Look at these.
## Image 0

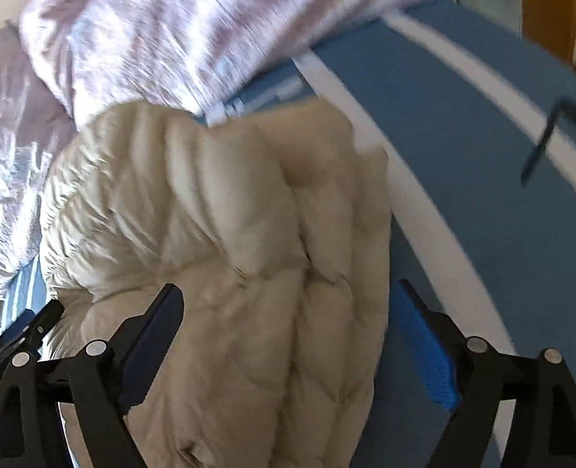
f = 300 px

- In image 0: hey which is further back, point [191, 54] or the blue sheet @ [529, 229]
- point [191, 54]
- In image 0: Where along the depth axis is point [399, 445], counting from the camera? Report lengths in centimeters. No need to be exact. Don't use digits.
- fourteen centimetres
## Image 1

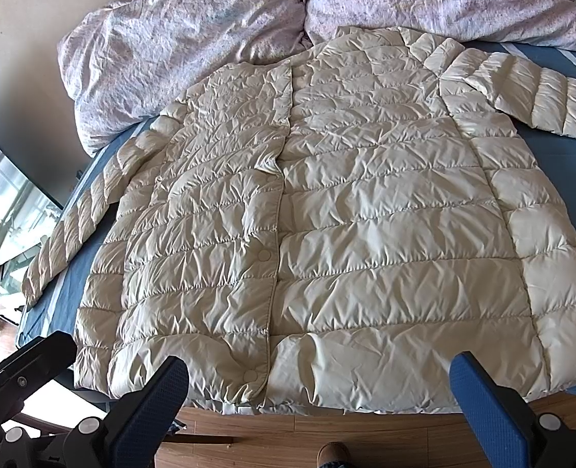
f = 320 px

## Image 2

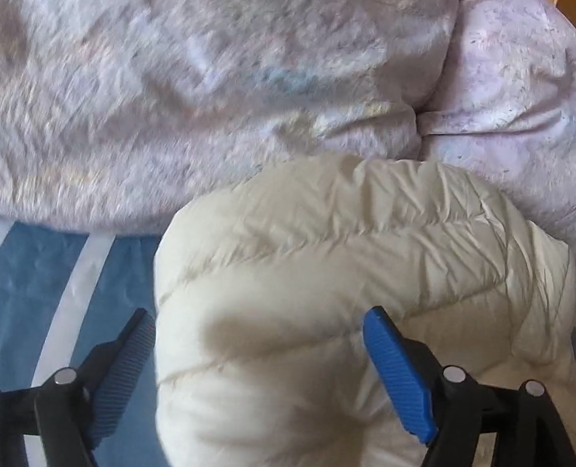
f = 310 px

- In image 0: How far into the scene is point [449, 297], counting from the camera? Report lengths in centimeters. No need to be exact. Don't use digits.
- sixteen centimetres
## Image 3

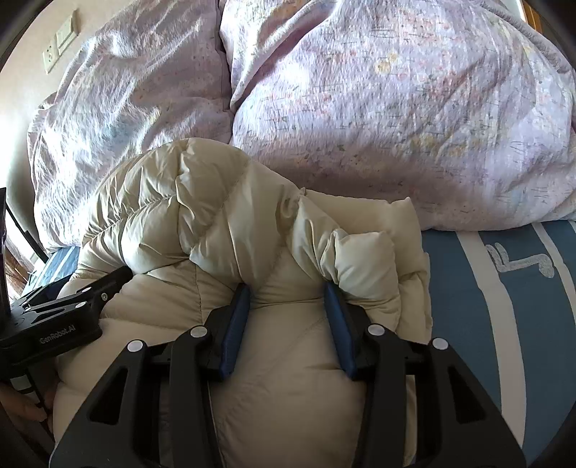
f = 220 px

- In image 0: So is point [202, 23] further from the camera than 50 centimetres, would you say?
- nope
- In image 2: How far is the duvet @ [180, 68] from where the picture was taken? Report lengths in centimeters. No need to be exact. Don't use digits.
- twenty centimetres
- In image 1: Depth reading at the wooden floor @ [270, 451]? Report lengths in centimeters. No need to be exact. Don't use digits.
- eighty-four centimetres
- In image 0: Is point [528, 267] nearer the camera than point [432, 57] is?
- yep
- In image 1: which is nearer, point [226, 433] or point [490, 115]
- point [490, 115]
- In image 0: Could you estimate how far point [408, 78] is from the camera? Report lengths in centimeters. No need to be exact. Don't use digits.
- twenty-four centimetres
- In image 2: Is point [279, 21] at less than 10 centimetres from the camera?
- nope
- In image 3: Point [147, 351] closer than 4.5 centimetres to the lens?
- nope
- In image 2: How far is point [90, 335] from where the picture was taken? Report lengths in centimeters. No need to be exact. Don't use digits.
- twenty centimetres
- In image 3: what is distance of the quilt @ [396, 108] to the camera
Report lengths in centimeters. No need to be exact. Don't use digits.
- thirteen centimetres
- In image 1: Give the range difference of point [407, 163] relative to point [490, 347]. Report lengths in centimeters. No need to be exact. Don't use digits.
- twelve centimetres
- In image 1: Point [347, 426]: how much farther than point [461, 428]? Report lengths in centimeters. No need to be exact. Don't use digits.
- fifteen centimetres
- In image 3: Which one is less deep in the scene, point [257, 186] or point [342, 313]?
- point [342, 313]
